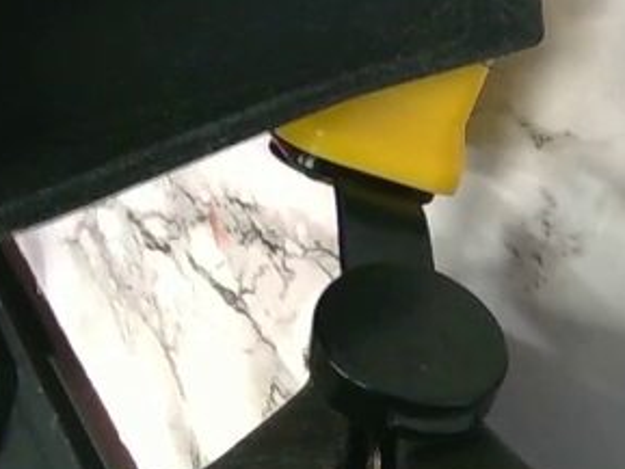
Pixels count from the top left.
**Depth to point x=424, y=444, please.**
From the lens, point x=424, y=444 is about 3.5 in away.

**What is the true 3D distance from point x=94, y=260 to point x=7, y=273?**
The distance from point x=94, y=260 to point x=7, y=273 is 4.3 in.

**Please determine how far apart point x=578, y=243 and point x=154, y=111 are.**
The distance of point x=578, y=243 from point x=154, y=111 is about 2.6 in.

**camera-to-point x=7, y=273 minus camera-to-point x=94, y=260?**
The distance from the camera to point x=7, y=273 exceeds that to point x=94, y=260 by 3.7 in.

